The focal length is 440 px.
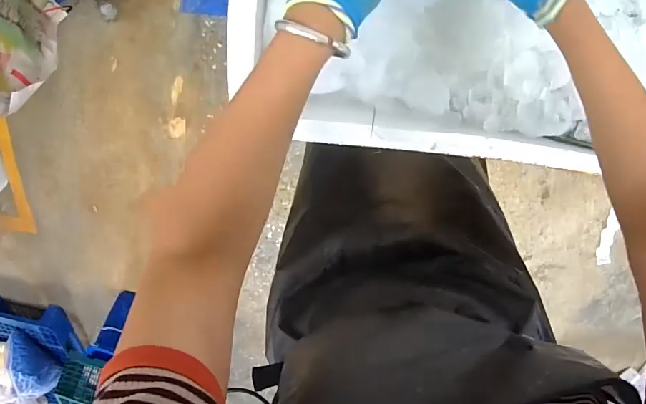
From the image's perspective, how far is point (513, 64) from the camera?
1.435 feet

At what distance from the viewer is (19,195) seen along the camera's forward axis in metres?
1.518

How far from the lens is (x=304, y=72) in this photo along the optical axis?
313mm

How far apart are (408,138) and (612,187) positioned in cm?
24.6

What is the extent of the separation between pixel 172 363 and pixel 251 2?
0.345m

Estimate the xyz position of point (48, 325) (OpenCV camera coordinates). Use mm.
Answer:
(-1388, 606, 1829)

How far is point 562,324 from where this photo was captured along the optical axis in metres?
2.005

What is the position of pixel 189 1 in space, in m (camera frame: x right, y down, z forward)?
(-0.350, -0.503, 1.002)

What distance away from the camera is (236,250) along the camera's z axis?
32.9 centimetres

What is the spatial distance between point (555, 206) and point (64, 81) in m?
1.821

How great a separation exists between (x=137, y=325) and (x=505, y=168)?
1.378 m

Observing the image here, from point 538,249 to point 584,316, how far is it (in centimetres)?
68.7

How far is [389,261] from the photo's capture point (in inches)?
21.17

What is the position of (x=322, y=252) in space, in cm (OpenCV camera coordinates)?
(-0.1, 6.6, 57.5)

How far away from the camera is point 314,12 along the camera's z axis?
1.016ft

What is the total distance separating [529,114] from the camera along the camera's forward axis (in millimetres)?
484

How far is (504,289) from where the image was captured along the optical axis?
0.506m
